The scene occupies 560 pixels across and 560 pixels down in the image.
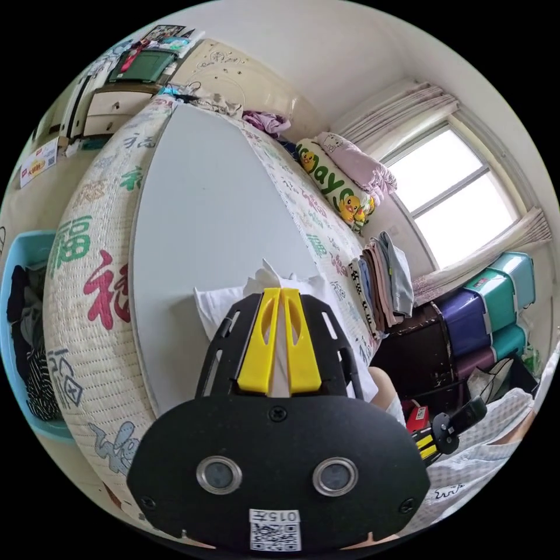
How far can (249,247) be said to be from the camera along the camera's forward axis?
1.078ft

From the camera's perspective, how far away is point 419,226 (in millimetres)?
1358

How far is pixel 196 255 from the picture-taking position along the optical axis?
0.234 meters

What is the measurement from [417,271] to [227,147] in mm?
1772

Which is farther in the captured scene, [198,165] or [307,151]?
[307,151]

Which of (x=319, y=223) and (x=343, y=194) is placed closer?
(x=319, y=223)

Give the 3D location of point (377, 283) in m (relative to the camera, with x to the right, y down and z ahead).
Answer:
(0.428, -0.006, 0.663)

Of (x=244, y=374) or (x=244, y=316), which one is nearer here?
(x=244, y=374)

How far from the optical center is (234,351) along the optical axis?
0.073 m

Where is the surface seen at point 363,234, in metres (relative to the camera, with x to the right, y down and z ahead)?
(0.880, -0.546, 1.600)

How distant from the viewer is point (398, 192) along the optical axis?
145.3cm

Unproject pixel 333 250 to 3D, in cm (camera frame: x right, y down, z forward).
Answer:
(22.3, -14.9, 69.0)

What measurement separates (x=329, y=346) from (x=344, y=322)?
0.458 m

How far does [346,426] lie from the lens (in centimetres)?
4.0

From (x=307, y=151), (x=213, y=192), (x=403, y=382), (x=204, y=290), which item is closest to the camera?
(x=204, y=290)

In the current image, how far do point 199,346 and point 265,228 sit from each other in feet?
1.026

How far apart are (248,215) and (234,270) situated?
17.7 centimetres

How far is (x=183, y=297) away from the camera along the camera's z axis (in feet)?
0.634

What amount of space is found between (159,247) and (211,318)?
130 mm

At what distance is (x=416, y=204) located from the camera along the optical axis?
1338 millimetres

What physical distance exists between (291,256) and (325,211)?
721 mm

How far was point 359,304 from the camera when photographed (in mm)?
638

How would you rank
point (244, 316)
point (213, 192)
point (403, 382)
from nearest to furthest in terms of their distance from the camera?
point (244, 316), point (213, 192), point (403, 382)
